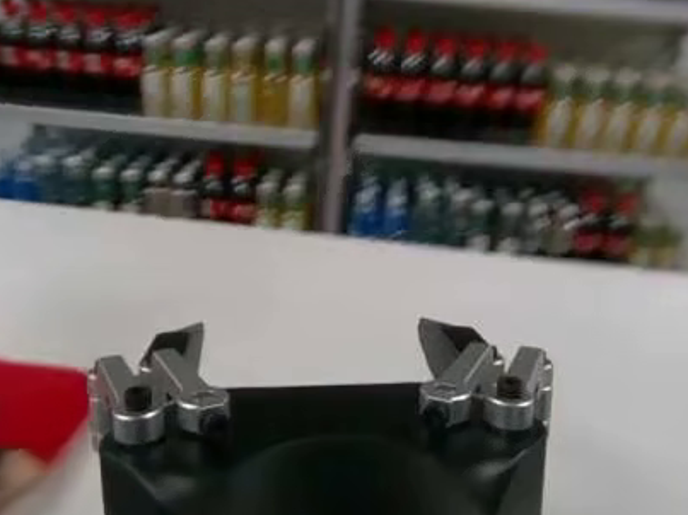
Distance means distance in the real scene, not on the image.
The vector from the spot at pixel [330, 82] to the spot at pixel [277, 237] has a length of 28.3 inches.
When the spot at pixel [231, 57] and the spot at pixel [98, 297] are compared by camera distance, the farther is the spot at pixel [231, 57].
Of the spot at pixel [482, 300] and the spot at pixel [74, 432], the lower depth value goes to the spot at pixel [74, 432].
